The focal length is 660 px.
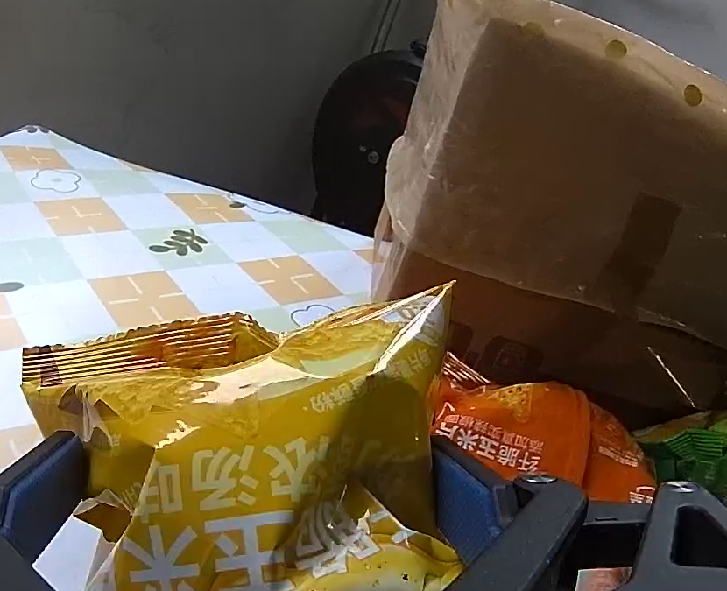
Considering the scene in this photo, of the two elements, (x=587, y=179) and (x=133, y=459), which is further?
(x=587, y=179)

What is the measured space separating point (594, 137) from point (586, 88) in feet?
0.080

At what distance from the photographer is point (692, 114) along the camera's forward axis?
0.934ft

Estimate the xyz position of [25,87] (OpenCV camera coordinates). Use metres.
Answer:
(-0.578, -0.367, 0.987)

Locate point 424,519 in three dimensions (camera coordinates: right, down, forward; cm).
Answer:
(1.3, 4.5, 12.5)

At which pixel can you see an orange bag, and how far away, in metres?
(533, 442), 0.273 metres

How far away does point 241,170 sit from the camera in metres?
1.495

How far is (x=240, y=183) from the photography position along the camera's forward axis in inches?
59.76

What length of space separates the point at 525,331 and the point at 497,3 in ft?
0.577

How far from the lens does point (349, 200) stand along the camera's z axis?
136.6 cm

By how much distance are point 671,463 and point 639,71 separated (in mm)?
186

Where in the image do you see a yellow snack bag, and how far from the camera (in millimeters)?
[253, 451], 105 millimeters

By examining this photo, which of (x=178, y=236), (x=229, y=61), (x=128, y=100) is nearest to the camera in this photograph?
(x=178, y=236)

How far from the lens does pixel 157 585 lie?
0.098m

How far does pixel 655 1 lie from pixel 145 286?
125.0 centimetres

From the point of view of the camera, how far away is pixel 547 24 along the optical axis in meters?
0.281

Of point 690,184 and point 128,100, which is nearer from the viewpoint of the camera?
point 690,184

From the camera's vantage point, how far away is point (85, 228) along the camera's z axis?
42.3 cm

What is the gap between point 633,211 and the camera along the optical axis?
1.032 feet
